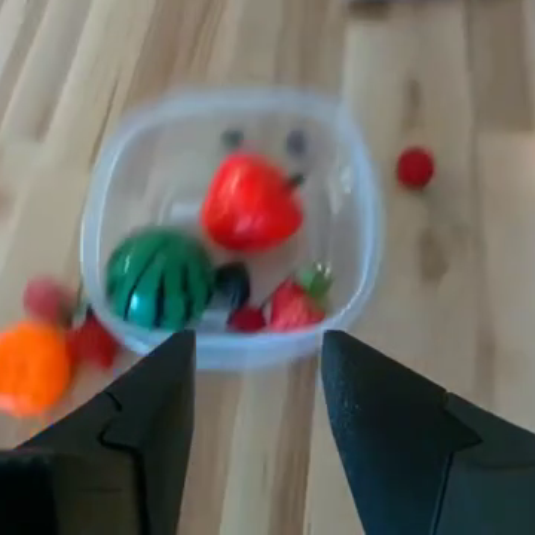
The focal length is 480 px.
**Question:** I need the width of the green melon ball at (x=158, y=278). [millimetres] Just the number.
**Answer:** 59

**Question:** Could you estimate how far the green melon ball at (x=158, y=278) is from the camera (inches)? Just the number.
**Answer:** 9.7

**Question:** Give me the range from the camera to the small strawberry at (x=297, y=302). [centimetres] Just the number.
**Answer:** 27.0

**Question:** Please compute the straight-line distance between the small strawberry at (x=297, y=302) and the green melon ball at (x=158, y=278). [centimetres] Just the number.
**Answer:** 7.9

